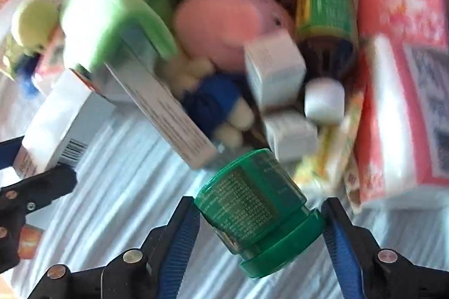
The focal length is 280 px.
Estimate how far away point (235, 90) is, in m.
0.17
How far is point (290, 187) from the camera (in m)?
0.10
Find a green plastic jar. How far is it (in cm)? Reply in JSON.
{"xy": [252, 203], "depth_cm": 9.4}
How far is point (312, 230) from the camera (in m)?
0.10
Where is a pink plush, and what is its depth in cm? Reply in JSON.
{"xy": [222, 15], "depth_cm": 16.5}
